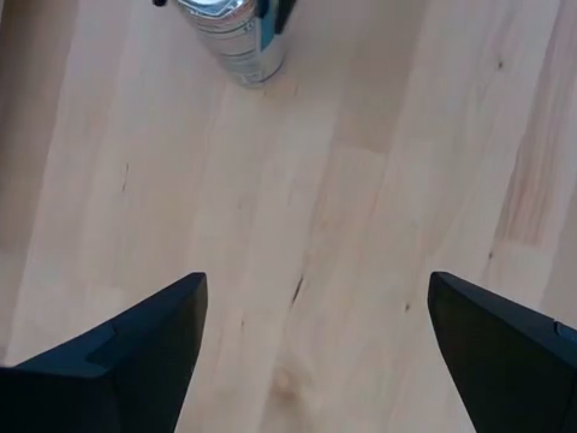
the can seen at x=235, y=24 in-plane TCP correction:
Left: 3.2 cm; up: 8.1 cm
